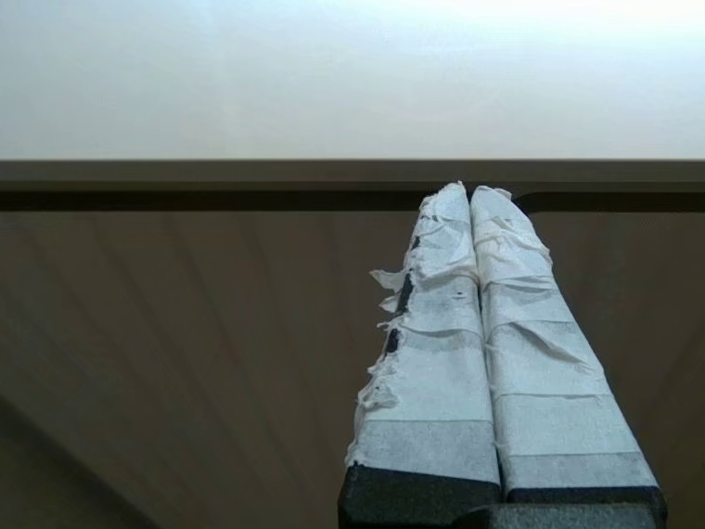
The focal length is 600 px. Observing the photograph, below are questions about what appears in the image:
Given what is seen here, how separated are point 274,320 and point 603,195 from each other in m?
0.225

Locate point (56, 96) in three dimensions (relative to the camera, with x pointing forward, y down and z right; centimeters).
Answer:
(35.8, -9.6, -16.7)

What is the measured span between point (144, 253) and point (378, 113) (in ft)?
0.529

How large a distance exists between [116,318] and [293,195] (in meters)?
0.186

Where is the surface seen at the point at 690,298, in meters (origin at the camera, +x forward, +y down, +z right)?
(0.351, 0.021, 0.209)

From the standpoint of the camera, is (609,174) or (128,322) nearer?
(609,174)

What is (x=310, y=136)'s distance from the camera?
309 millimetres

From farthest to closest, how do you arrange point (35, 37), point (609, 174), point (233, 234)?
point (35, 37) > point (233, 234) > point (609, 174)

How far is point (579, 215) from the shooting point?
11.90 inches

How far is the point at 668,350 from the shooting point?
401 mm

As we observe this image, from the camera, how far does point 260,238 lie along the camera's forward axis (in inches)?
13.53

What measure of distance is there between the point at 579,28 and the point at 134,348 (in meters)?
0.376

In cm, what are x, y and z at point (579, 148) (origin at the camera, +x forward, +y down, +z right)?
(28.1, -5.6, 11.0)

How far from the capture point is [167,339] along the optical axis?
0.446 metres

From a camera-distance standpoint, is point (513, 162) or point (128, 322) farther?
point (128, 322)

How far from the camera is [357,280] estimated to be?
14.29 inches

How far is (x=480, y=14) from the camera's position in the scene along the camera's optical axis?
368 millimetres

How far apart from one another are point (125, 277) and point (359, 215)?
0.537 ft

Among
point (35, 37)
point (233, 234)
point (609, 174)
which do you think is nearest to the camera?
point (609, 174)

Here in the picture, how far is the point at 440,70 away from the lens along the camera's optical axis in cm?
33.4

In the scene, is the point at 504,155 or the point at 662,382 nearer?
the point at 504,155

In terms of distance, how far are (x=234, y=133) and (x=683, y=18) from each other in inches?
10.95

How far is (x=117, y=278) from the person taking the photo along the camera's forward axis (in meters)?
0.392
